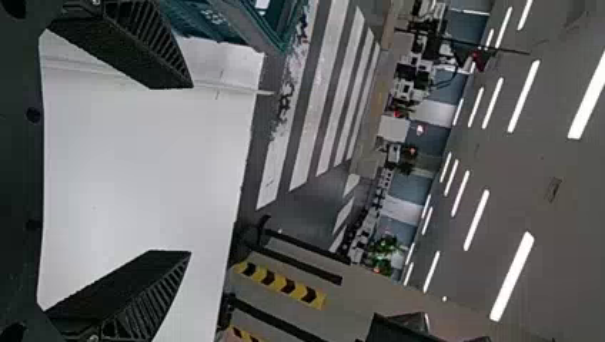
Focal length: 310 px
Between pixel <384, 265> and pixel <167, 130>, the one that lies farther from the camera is pixel <384, 265>.
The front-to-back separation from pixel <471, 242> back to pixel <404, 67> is 9.0 ft.
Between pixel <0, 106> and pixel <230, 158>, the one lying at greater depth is pixel <230, 158>.
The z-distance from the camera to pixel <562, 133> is 11.8 ft.
